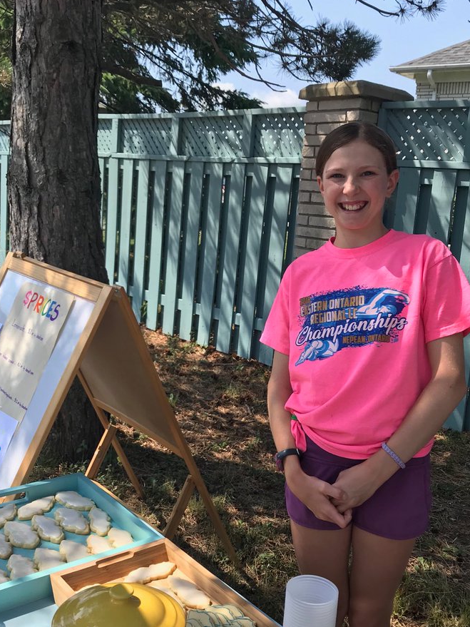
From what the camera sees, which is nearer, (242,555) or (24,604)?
(24,604)

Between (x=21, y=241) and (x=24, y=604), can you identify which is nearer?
(x=24, y=604)

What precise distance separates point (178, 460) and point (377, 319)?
2.85m

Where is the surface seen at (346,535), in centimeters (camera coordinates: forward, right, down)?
(182, 33, 65)

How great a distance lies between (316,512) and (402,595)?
148 cm

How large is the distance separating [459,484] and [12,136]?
3.51 meters

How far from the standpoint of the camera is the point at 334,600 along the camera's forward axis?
136 centimetres

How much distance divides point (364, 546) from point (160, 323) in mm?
5521

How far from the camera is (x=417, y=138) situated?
15.8ft

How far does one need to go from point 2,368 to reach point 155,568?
47.6 inches

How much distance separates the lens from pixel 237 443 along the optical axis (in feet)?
14.9

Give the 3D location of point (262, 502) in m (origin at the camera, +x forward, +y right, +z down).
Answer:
(3.76, 0.17, 1.14)

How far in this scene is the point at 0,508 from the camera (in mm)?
2337

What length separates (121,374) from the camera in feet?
9.03

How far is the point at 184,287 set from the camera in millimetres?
6706

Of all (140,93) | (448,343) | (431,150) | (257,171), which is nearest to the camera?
(448,343)

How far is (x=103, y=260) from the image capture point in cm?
407

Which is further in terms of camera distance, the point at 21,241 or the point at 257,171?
the point at 257,171

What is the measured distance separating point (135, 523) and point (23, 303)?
1139 mm

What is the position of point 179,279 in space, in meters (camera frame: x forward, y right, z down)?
(6.81, -0.60, -0.37)

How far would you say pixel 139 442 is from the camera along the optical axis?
4.43 m

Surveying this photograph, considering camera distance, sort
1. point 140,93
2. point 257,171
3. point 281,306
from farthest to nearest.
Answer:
point 140,93 → point 257,171 → point 281,306

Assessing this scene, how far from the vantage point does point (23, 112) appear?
3787mm
